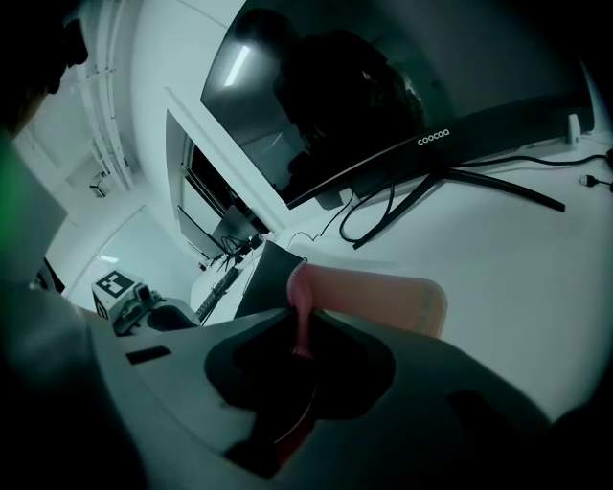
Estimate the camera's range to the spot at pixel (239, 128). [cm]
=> 24.8 centimetres
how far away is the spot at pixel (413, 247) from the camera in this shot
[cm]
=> 17.6 centimetres
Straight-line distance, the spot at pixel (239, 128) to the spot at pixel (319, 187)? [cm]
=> 21.5 centimetres
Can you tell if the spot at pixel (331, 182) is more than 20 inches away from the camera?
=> no
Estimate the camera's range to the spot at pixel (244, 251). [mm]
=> 662 millimetres
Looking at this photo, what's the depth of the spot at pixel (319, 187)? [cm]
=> 27.4 centimetres
